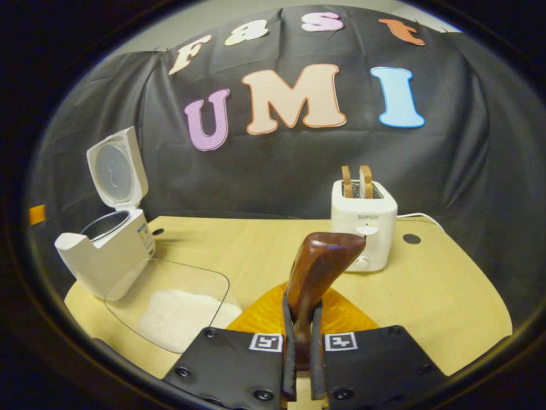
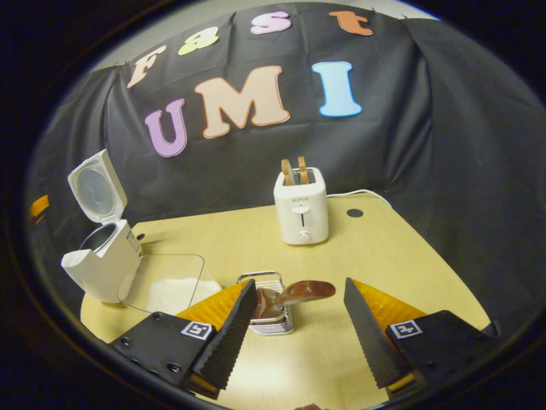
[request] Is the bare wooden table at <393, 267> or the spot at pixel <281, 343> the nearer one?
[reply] the spot at pixel <281, 343>
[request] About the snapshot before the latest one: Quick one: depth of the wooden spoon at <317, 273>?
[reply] about 0.084 m
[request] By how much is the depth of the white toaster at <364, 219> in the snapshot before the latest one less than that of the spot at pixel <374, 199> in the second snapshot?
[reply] 0.341 m
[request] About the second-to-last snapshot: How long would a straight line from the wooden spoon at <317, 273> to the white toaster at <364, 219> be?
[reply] about 0.228 m
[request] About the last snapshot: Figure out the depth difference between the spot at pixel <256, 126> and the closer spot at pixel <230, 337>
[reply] about 0.591 m
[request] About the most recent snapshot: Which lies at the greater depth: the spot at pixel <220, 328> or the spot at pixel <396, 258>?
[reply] the spot at pixel <396, 258>
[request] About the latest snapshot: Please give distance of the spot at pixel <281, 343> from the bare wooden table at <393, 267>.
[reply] about 0.290 m
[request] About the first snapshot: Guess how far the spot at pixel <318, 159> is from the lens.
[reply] about 0.609 m
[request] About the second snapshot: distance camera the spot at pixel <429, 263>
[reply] about 0.278 m
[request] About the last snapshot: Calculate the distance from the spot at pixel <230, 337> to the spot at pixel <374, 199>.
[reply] about 0.688 m
